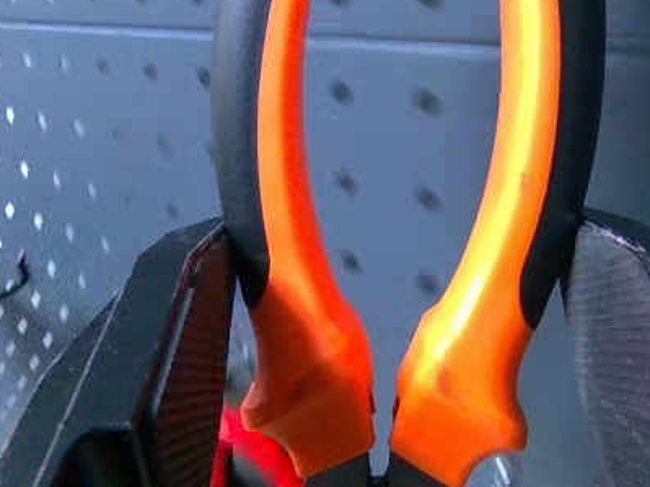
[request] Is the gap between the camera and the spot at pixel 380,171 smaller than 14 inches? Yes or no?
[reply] yes
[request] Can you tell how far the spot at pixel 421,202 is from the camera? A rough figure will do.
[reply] roughly 6 inches
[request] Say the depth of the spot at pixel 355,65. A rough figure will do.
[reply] roughly 6 inches
